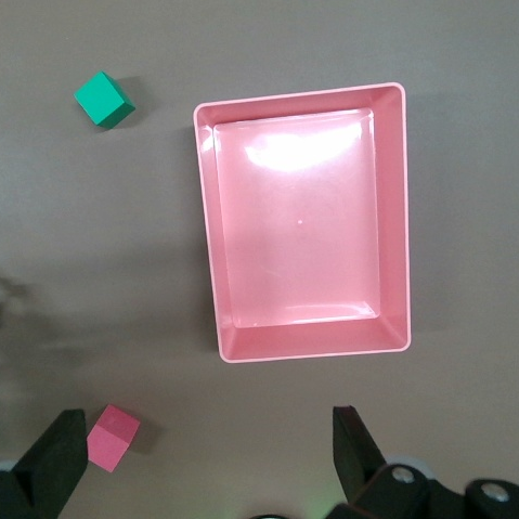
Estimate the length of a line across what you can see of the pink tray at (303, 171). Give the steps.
Real size ≈ 32.4 cm
Opposite edges: (298, 94), (318, 356)
Size in the image = sqrt((318 - 298)^2 + (356 - 94)^2) = 263 px
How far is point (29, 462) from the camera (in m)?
0.115
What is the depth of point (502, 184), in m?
0.572
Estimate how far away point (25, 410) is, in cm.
68.8
